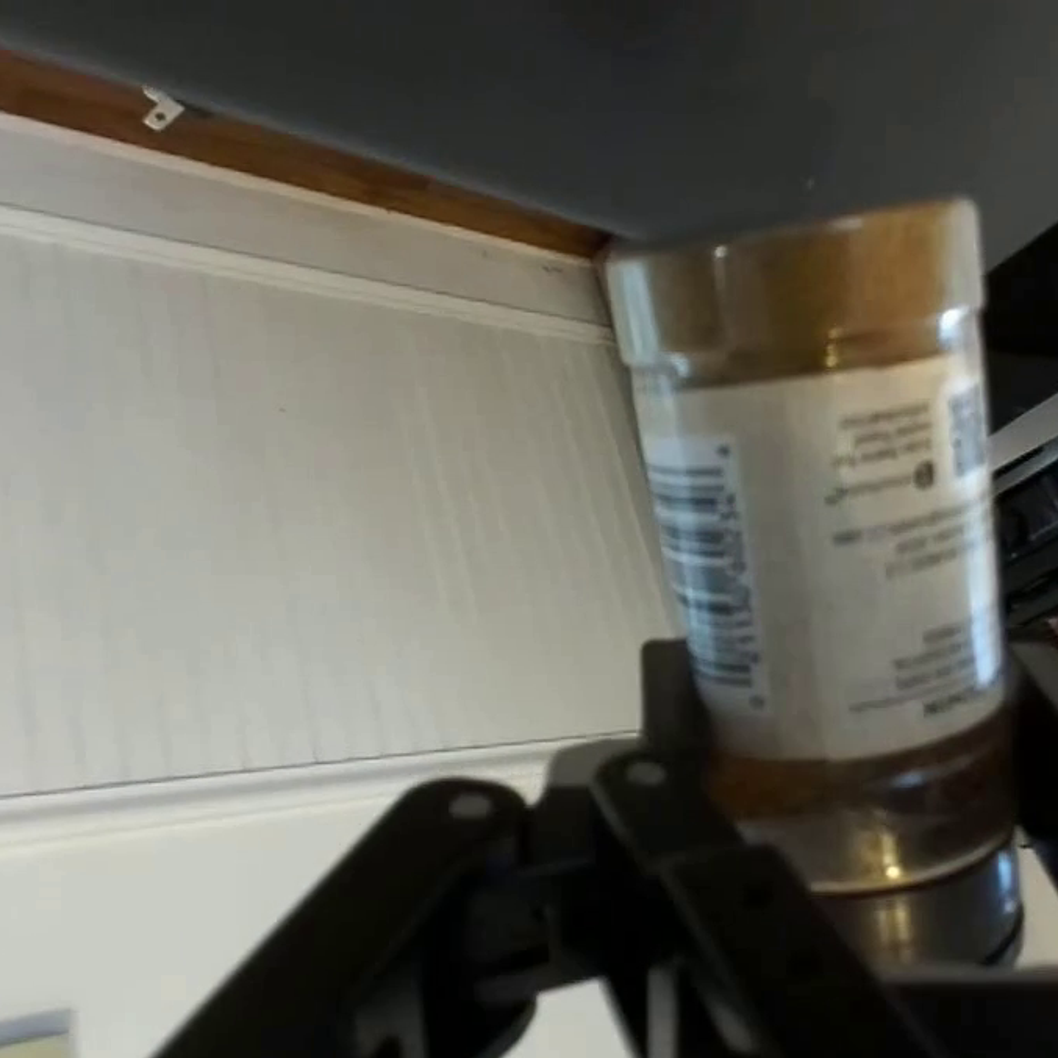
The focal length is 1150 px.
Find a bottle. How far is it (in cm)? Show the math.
Location: (827, 530)
Edges: (682, 622), (999, 574)
Span in the image = sqrt((999 - 682)^2 + (622 - 574)^2) = 321 px
Real span ≈ 3.9 cm
Depth = focal length * real span / span in the image = 1150 * 3.9 / 321 = 14.0 cm
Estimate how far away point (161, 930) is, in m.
1.186
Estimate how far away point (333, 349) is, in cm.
164.0
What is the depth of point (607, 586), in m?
1.784
